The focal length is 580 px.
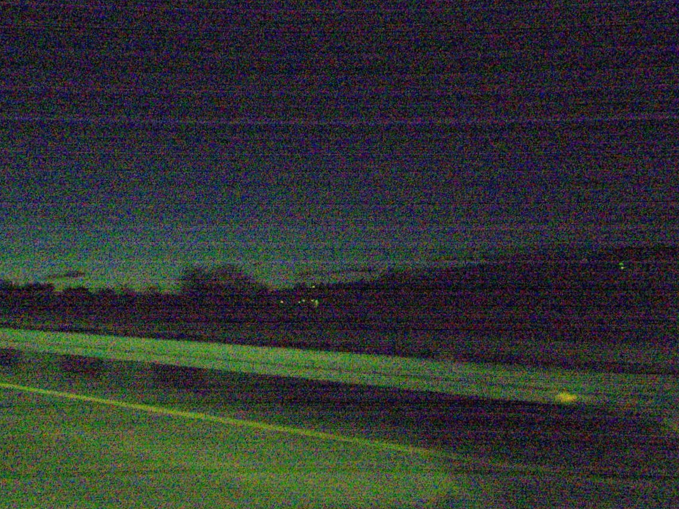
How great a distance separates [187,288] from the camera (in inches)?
1750

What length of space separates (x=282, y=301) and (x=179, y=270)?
9.02 metres

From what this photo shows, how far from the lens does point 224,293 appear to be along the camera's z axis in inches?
1731

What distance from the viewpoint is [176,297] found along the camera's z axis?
3998 cm

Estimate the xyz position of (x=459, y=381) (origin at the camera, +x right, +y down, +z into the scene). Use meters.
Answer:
(15.78, 16.50, 78.41)

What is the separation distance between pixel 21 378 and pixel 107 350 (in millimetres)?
1571

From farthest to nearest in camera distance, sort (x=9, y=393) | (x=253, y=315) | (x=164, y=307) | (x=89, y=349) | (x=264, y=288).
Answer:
(x=264, y=288) → (x=253, y=315) → (x=164, y=307) → (x=89, y=349) → (x=9, y=393)

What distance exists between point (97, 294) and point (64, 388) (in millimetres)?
29316

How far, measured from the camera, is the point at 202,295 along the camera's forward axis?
4219 centimetres

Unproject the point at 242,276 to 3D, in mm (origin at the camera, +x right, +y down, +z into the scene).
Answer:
(-7799, 1733, 45764)

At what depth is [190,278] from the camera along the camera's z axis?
44442mm

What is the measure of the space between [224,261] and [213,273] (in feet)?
4.99

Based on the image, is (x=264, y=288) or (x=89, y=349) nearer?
(x=89, y=349)

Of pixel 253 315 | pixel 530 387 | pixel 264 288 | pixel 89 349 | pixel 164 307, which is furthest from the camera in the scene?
pixel 530 387

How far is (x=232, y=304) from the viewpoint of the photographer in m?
42.2

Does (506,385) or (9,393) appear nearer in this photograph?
(9,393)

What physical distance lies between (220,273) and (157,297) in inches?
353

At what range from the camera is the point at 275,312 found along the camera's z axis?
47726 mm

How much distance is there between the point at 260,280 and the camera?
1886 inches

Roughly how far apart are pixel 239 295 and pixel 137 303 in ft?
25.9

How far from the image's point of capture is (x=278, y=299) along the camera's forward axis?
48.8 m

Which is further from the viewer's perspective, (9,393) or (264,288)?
(264,288)

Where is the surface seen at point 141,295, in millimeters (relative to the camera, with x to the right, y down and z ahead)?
(-12419, 2524, 35791)
